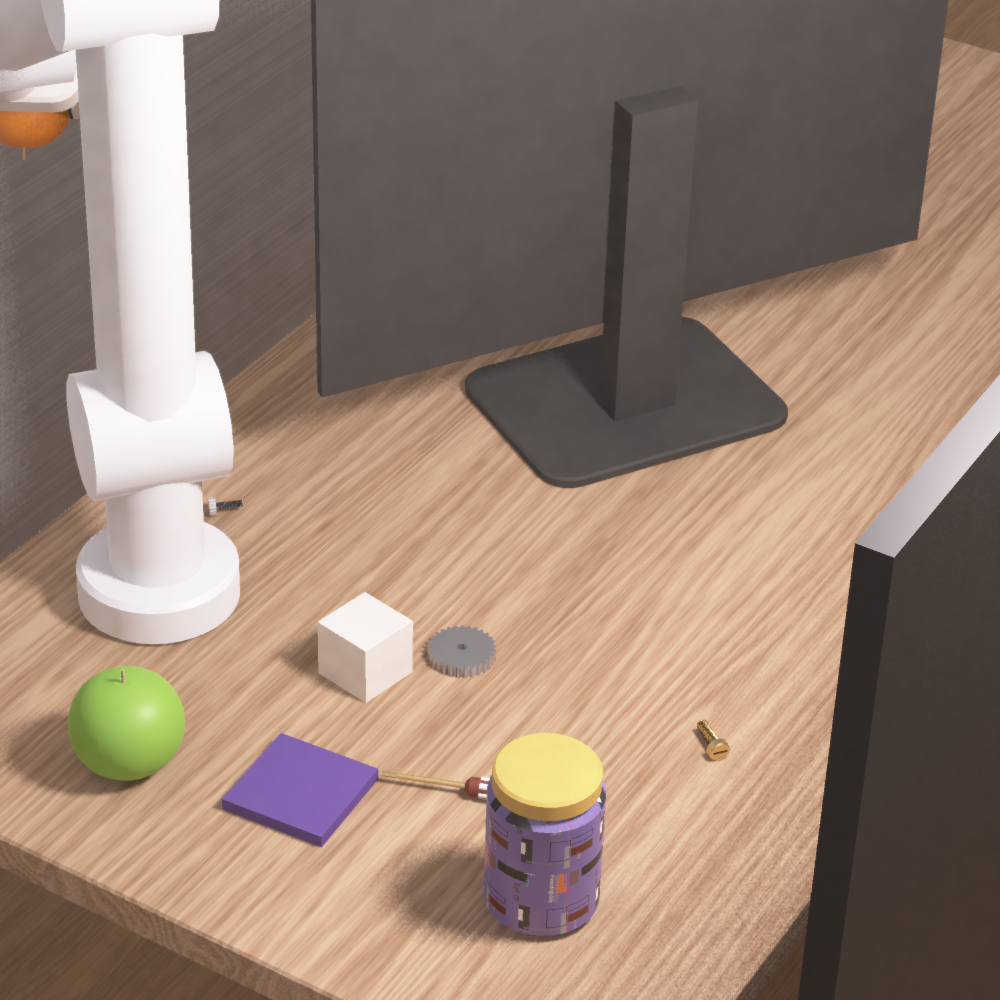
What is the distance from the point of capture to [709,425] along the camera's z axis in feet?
7.211

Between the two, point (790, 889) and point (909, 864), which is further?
point (790, 889)

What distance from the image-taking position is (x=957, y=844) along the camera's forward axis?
158.4cm

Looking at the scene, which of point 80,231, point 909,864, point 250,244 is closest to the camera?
point 909,864

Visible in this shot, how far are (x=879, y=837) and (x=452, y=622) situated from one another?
0.626 metres

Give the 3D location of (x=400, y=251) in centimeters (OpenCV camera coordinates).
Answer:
(-7.2, -18.0, 204.1)

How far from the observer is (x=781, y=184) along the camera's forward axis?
2181 millimetres

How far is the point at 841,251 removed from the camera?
2251mm

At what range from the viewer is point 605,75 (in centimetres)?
204.1

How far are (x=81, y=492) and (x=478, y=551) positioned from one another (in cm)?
66.0

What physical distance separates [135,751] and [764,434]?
62.4 cm

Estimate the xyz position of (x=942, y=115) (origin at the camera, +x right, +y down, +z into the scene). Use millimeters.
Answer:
(415, -360, 2636)

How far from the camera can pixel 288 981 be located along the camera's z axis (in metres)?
1.730

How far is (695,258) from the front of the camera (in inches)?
85.87

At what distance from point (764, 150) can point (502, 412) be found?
0.942 feet

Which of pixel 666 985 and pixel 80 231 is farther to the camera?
pixel 80 231

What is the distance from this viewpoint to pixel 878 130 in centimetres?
219.8
